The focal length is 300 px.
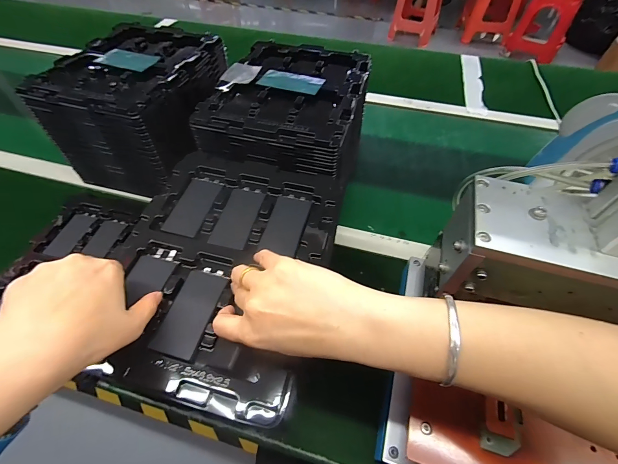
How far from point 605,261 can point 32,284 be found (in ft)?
1.34

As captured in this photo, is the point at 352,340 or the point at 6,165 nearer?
the point at 352,340

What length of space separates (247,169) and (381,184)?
13.02 inches

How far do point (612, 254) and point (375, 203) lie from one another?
398 mm

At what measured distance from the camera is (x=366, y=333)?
196 mm

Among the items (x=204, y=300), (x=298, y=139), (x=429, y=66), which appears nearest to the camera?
(x=204, y=300)

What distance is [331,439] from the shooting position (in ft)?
1.21

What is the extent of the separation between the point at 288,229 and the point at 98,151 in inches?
15.02

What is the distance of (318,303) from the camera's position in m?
0.21

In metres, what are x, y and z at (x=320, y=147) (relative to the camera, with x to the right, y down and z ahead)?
(0.016, -0.111, 0.398)

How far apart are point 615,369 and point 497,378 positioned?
5.8 centimetres

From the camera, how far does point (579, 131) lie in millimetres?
403

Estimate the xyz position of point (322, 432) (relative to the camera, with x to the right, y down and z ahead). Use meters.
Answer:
(0.016, 0.246, 0.372)

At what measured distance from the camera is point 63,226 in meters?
0.52

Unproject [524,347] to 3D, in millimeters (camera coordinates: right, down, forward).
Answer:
(123, 66, 174)

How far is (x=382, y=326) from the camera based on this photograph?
0.19 m

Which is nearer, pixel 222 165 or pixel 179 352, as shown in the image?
pixel 179 352

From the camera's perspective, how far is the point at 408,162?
0.66m

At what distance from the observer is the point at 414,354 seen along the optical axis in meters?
0.19

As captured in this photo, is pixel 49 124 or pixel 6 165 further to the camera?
pixel 6 165

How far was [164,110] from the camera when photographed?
491 mm

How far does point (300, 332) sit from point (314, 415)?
23.8 centimetres

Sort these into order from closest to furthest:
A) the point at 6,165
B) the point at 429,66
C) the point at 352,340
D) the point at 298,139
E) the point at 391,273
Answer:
the point at 352,340 < the point at 298,139 < the point at 391,273 < the point at 6,165 < the point at 429,66
